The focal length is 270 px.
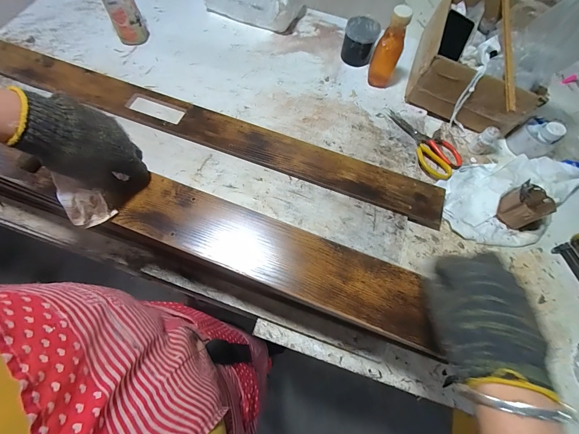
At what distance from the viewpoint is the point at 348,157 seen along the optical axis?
1.854 feet

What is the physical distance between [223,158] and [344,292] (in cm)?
37.5

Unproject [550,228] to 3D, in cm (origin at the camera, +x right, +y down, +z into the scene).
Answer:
(55.3, 2.5, 56.6)

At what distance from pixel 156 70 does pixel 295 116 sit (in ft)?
1.201

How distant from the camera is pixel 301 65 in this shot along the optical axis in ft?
2.211

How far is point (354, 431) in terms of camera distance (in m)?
1.111

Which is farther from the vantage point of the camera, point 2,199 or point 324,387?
point 324,387

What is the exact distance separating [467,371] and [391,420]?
3.885ft

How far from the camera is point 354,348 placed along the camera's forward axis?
429 millimetres

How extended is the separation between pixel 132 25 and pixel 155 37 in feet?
0.230

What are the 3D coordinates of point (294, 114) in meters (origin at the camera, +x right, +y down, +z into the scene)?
(0.012, -0.235, 0.615)

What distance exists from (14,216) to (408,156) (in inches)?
30.82

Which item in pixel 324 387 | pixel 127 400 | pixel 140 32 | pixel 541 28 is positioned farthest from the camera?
pixel 324 387

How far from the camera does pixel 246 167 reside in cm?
55.3

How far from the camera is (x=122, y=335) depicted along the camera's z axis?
0.220m

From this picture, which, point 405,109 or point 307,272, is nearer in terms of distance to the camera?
point 307,272

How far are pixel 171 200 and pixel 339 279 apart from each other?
248 millimetres

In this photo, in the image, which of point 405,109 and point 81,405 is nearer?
point 81,405

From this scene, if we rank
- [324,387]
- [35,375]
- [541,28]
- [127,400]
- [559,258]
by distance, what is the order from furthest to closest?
[324,387], [559,258], [541,28], [127,400], [35,375]

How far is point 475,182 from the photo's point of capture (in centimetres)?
58.3

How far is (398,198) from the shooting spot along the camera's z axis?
1.751 ft

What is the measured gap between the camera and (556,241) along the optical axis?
0.549 meters

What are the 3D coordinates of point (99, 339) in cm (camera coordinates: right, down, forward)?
(-14.3, 9.2, 20.1)
